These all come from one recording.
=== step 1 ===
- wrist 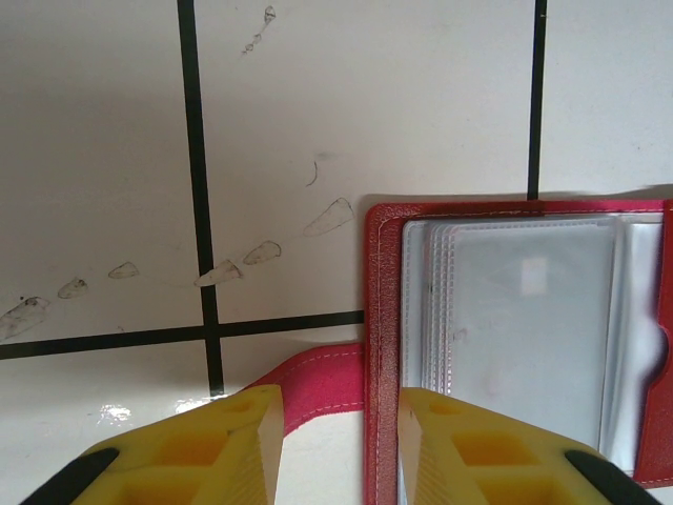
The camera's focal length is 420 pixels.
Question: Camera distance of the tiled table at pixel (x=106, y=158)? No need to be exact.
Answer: 10 cm

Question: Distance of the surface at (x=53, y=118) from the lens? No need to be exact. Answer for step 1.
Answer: 10 cm

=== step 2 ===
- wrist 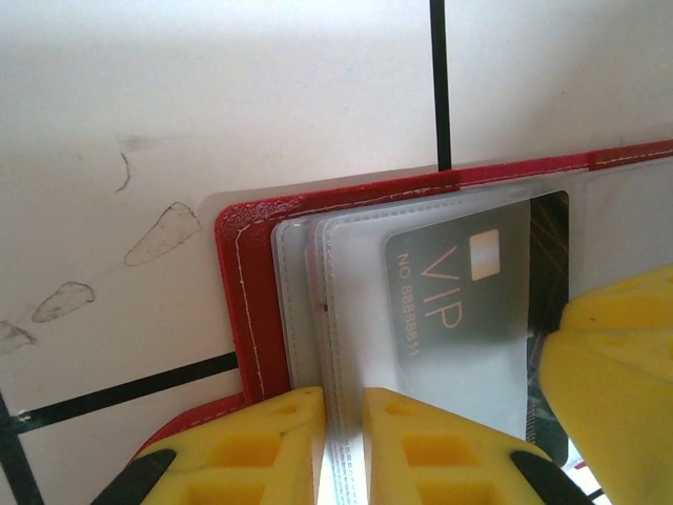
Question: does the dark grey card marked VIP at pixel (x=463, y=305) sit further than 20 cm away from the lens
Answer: nope

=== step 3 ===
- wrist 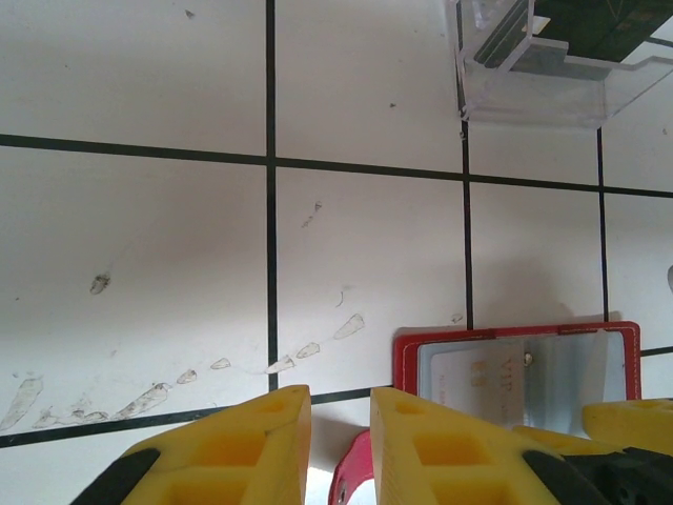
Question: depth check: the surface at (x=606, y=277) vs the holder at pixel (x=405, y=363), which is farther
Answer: the surface at (x=606, y=277)

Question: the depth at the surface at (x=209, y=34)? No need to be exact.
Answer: 17 cm

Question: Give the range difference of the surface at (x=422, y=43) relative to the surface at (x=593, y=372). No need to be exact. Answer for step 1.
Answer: -2 cm

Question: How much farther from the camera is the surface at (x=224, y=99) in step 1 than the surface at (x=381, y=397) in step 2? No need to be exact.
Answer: 2 cm

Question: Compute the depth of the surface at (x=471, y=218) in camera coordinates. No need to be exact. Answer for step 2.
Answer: 10 cm

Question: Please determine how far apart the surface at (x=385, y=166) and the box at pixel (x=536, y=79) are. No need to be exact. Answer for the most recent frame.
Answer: 8 cm

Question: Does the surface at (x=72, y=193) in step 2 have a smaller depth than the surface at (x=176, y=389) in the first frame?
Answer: yep

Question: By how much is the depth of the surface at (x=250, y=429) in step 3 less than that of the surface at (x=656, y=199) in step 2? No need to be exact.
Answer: 6 cm

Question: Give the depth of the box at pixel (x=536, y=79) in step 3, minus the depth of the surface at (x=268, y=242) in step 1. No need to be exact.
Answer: 8 cm

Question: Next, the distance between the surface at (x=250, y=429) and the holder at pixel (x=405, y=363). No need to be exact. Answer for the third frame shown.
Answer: 13 cm

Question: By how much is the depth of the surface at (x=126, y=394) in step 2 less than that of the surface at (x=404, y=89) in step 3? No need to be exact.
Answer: 12 cm

